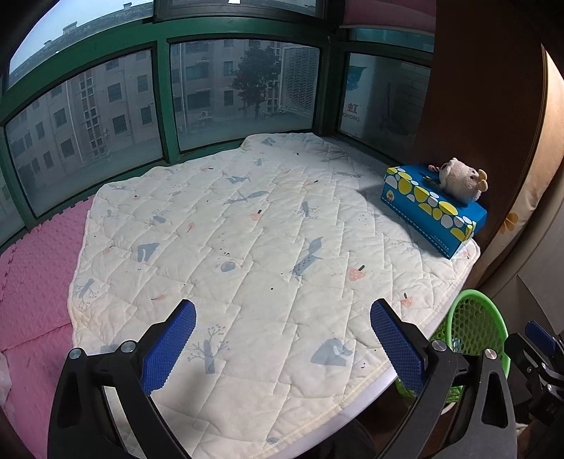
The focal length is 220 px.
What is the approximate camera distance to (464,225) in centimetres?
27.8

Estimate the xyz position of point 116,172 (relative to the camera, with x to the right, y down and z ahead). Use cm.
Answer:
(-53.2, -21.9, 52.5)

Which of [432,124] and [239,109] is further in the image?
[239,109]

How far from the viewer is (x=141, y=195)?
0.46m

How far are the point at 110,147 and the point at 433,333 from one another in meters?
0.89

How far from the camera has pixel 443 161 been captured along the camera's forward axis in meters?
0.40

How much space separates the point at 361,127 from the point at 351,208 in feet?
2.52

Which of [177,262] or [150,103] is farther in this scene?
[150,103]

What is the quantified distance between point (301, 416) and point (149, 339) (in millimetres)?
192

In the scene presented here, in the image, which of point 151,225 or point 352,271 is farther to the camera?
point 151,225

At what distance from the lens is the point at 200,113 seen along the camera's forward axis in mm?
574

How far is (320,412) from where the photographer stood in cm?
17.6

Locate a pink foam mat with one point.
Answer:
[31, 282]

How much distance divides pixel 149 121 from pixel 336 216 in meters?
0.60

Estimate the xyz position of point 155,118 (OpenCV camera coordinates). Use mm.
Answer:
(-381, -366, 498)

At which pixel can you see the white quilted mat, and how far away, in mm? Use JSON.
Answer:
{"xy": [264, 229], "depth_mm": 383}

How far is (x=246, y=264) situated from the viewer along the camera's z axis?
32.5 cm

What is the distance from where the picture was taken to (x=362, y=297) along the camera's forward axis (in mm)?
286

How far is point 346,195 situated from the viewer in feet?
1.56
